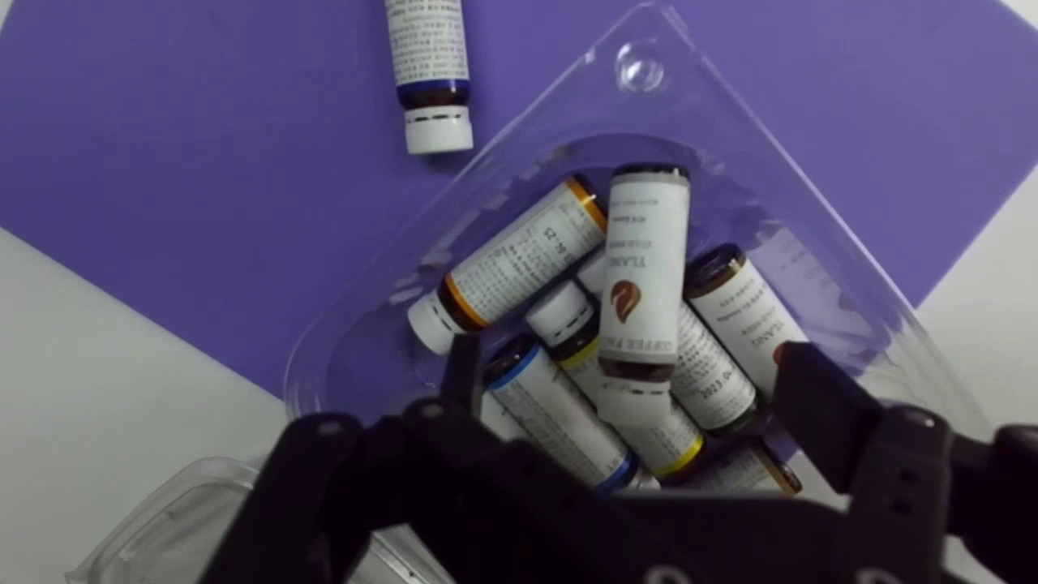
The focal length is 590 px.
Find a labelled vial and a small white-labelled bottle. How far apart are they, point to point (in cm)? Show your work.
Labelled vial: at (556, 232), depth ≈ 19.2 cm
Small white-labelled bottle: at (426, 25), depth ≈ 18.0 cm
Gap in the image plane ≈ 7.3 cm
Depth gap = 19.2 - 18.0 = 1.2 cm
Straight-line distance = sqrt(gap in the image plane^2 + depth gap^2) = sqrt(7.3^2 + 1.2^2) = 7.4 cm
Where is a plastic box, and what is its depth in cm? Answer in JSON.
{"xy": [639, 106], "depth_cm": 20.5}
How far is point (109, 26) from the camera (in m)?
0.207
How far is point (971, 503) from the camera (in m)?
0.114
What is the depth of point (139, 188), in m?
0.220
